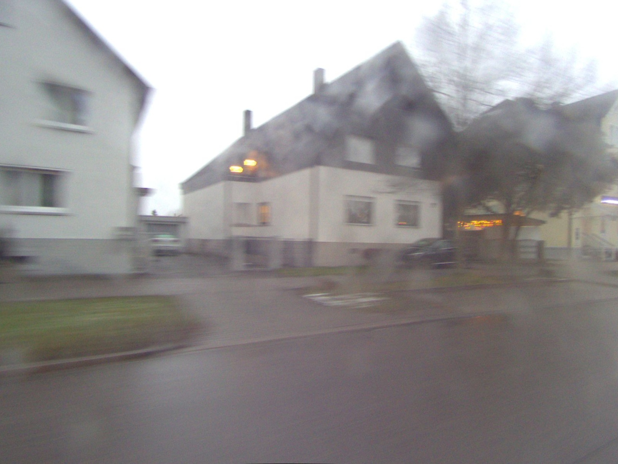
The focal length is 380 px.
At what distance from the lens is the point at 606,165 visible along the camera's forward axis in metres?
19.4

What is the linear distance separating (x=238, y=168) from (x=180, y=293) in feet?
47.8

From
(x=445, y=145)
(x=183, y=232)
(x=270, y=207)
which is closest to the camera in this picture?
(x=445, y=145)

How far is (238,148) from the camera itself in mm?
21751

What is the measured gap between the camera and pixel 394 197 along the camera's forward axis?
19808 mm

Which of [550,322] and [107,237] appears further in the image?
[107,237]

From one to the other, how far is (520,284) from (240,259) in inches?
401

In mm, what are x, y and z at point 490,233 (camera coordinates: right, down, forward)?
(11153, 102, 23954)

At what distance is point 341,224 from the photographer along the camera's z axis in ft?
58.8

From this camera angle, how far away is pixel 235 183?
22143 millimetres

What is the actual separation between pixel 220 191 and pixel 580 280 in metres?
17.7

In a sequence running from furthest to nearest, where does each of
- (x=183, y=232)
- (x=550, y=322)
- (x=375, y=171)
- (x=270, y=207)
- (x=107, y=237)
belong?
(x=183, y=232) → (x=270, y=207) → (x=375, y=171) → (x=107, y=237) → (x=550, y=322)

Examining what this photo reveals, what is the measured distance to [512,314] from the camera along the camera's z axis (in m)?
8.22

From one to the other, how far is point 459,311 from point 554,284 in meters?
7.31

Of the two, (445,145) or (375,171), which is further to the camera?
(375,171)

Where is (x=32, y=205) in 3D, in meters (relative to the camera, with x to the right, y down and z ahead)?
(-8.77, -0.82, 11.67)

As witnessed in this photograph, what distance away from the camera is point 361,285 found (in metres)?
10.4

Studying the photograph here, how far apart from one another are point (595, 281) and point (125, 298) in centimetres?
1600

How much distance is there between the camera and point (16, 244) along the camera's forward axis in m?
11.2

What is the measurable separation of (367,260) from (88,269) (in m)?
11.2

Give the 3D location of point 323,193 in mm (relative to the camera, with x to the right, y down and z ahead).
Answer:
(627, -1665, 17329)

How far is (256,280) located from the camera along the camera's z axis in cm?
1116

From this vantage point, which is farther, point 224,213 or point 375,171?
point 224,213
